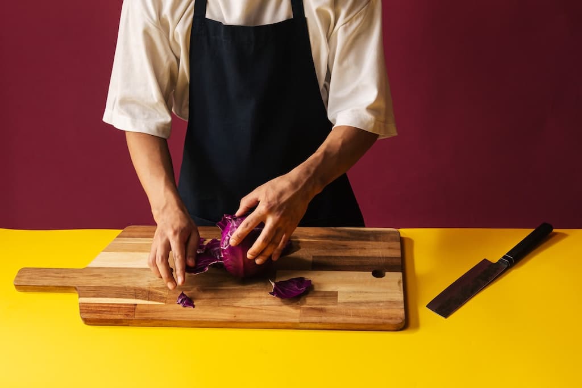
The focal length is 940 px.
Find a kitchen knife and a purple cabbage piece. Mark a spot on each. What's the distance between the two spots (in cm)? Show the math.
Kitchen knife: pixel (485, 273), depth ~ 180.5 cm
Purple cabbage piece: pixel (240, 250), depth ~ 175.4 cm
Difference in the image plane ~ 46.8 cm
Depth difference = 180.5 - 175.4 = 5.1 cm
Distance = sqrt(difference in the image plane**2 + depth difference**2) = sqrt(46.8**2 + 5.1**2) = 47.1 cm
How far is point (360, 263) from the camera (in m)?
1.852
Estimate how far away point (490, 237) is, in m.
1.983
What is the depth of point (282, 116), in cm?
212.4
